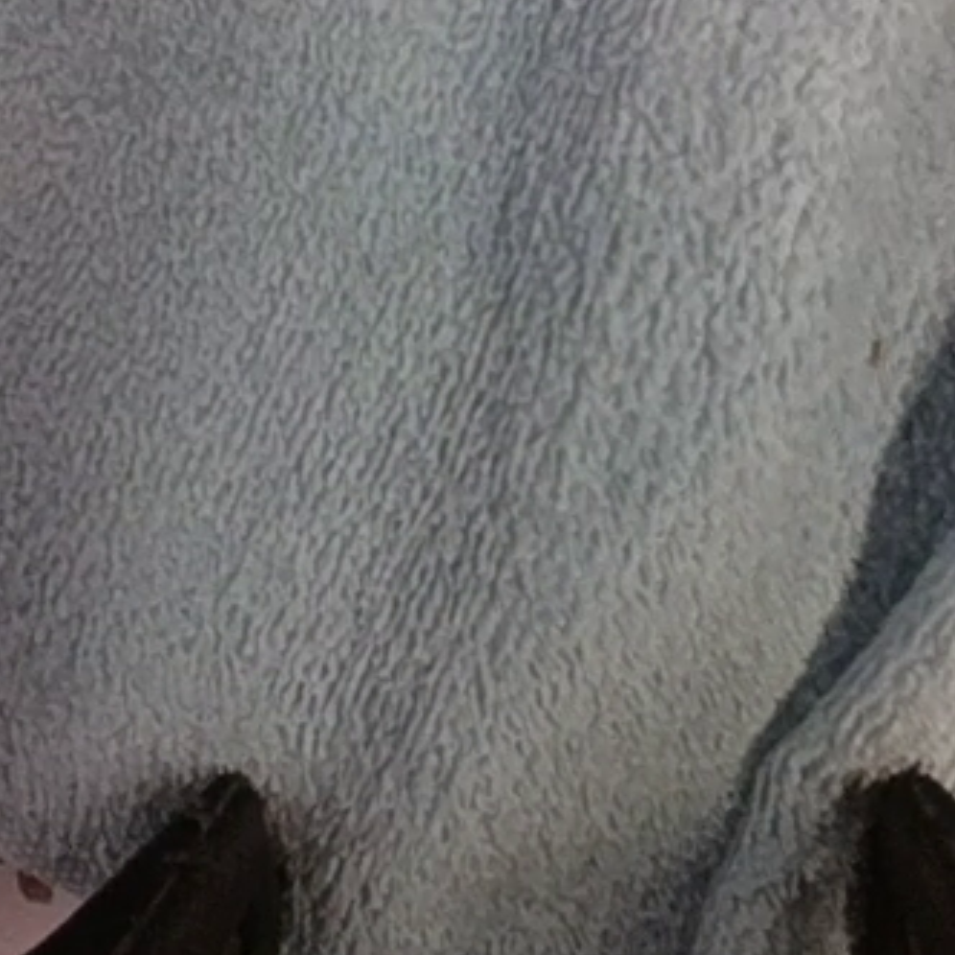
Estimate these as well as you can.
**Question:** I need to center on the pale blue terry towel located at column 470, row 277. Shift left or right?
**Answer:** left

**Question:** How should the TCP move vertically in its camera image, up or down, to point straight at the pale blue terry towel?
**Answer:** up

